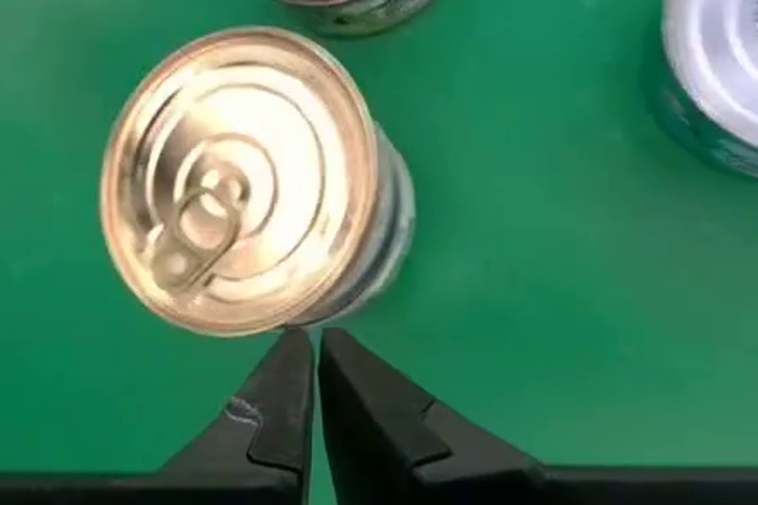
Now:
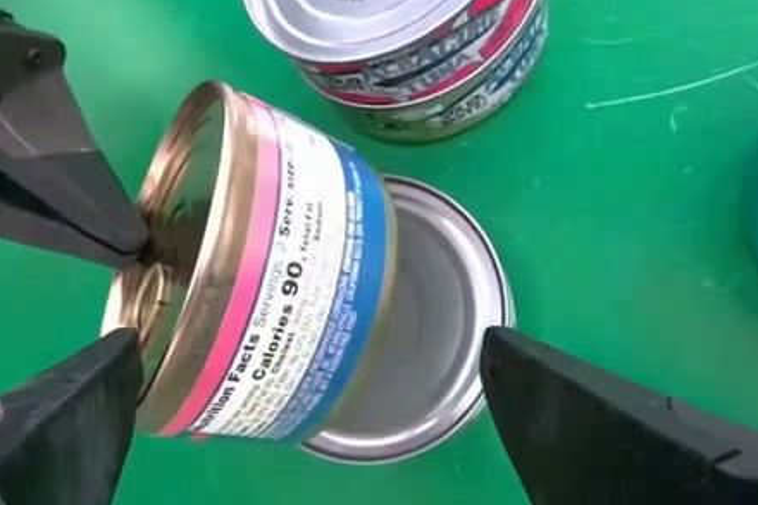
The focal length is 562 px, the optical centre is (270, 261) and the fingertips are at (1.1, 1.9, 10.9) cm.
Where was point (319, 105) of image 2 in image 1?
[273, 10]
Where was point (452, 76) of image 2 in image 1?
out of view
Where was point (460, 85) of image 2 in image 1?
out of view
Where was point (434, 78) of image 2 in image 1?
out of view
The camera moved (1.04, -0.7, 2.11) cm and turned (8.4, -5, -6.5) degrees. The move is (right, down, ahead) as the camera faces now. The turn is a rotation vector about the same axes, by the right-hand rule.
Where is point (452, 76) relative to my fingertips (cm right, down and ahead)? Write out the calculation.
Match in image 1: out of view, so can't triangulate
Depth by eye ≈ 16.2 cm
Right of the camera = (x − centre x) × depth ÷ focal length = (452 − 270) × 16.2 ÷ 562 = 5.2 cm
Down from the camera = (y − centre y) × depth ÷ focal length = (76 − 261) × 16.2 ÷ 562 = -5.3 cm
From the fingertips = (right, down, depth) − fingertips = (5.2, -5.3, 16.2) − (1.1, 1.9, 10.9) = (4.1, -7.2, 5.3) cm
Would the fingertips close on that exact spot? no
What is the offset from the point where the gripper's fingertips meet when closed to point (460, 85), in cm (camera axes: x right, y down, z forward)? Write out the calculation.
Match in image 1: out of view, so can't triangulate
Depth by eye ≈ 16.7 cm
Right of the camera = (x − centre x) × depth ÷ focal length = (460 − 270) × 16.7 ÷ 562 = 5.6 cm
Down from the camera = (y − centre y) × depth ÷ focal length = (85 − 261) × 16.7 ÷ 562 = -5.2 cm
From the fingertips = (right, down, depth) − fingertips = (5.6, -5.2, 16.7) − (1.1, 1.9, 10.9) = (4.5, -7.1, 5.8) cm
Would the fingertips close on that exact spot? no
